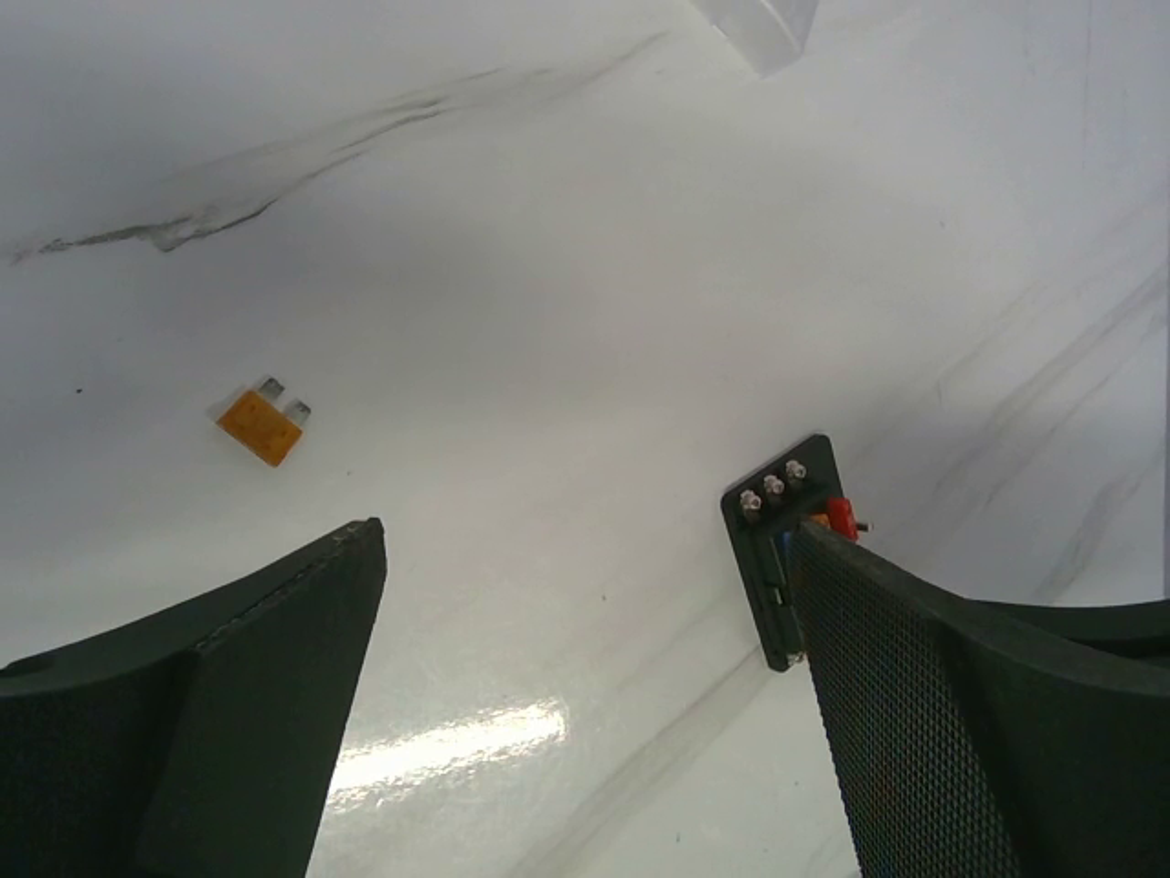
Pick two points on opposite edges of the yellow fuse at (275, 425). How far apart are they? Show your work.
Real size ~ 1.8 cm
Endpoints: (242, 397), (294, 442)
Size in the image = sqrt((294 - 242)**2 + (442 - 397)**2) = 69 px
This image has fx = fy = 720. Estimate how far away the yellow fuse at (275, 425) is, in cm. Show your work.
Distance = focal length * real size / size in the image = 720 * 1.8 / 69 = 18.8 cm
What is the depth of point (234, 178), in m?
0.188
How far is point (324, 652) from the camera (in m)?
0.122
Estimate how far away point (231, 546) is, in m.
0.190
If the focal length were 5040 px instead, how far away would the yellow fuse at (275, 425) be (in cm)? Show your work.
Distance = focal length * real size / size in the image = 5040 * 1.8 / 69 = 131.5 cm
